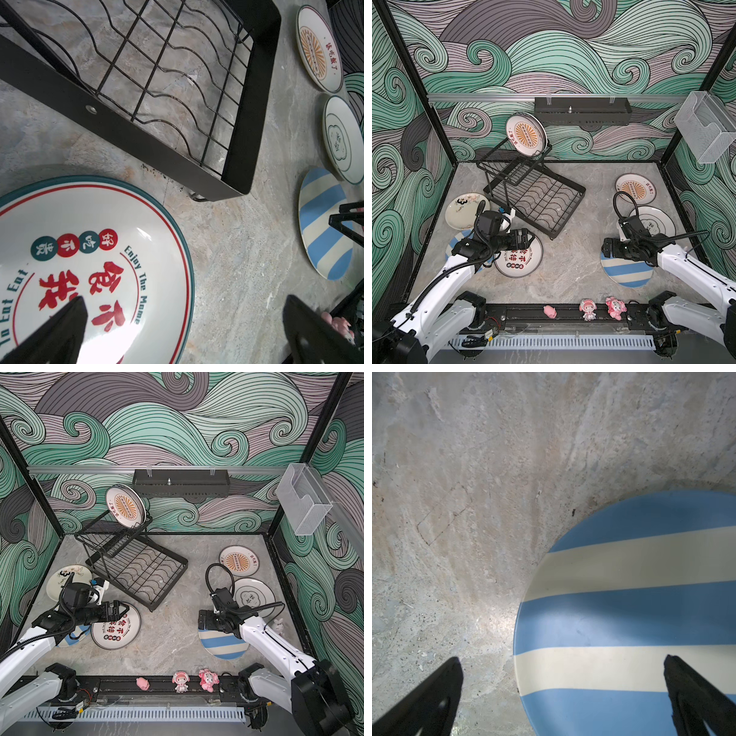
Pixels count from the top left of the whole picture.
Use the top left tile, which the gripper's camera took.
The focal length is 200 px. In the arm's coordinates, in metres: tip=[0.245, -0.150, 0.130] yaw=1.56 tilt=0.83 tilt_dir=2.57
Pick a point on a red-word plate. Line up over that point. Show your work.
Red-word plate: pixel (48, 267)
Spot straight below the gripper: (119, 268)
Gap right in the picture: about -0.057 m
Gap up in the picture: about 0.005 m
Picture right, in the arm's axes = (cos(yaw), sin(yaw)) = (cos(1.56), sin(1.56)) = (0.011, 1.000)
Picture up, in the arm's axes = (-sin(yaw), cos(yaw)) = (-1.000, 0.011)
Move = gap right * picture right + gap up * picture up = -0.057 * (0.011, 1.000) + 0.005 * (-1.000, 0.011) = (-0.006, -0.057) m
New position = tip + move = (0.245, -0.150) + (-0.006, -0.057) = (0.239, -0.207) m
Length of the move = sqrt((-0.006)^2 + (-0.057)^2) = 0.057 m
Already lined up (within 0.02 m)? 0.057 >= 0.02, so no
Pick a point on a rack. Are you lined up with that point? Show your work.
Rack: pixel (246, 142)
Spot straight below the gripper: (119, 268)
Gap right in the picture: about 0.125 m
Gap up in the picture: about 0.127 m
Picture right, in the arm's axes = (cos(yaw), sin(yaw)) = (cos(1.56), sin(1.56)) = (0.011, 1.000)
Picture up, in the arm's axes = (-sin(yaw), cos(yaw)) = (-1.000, 0.011)
Move = gap right * picture right + gap up * picture up = 0.125 * (0.011, 1.000) + 0.127 * (-1.000, 0.011) = (-0.126, 0.126) m
New position = tip + move = (0.245, -0.150) + (-0.126, 0.126) = (0.119, -0.024) m
Length of the move = sqrt((-0.126)^2 + 0.126^2) = 0.178 m
Lined up (within 0.02 m)? 0.178 >= 0.02, so no
